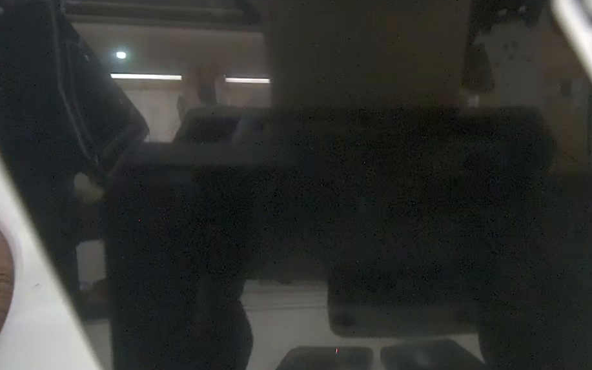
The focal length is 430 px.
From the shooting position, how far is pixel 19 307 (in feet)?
0.695

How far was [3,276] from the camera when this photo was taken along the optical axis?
0.216 metres

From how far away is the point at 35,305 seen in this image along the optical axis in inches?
8.29

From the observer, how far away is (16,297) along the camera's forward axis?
21.4 cm

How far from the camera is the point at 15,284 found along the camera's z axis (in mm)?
217

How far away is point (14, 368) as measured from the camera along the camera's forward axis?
200mm
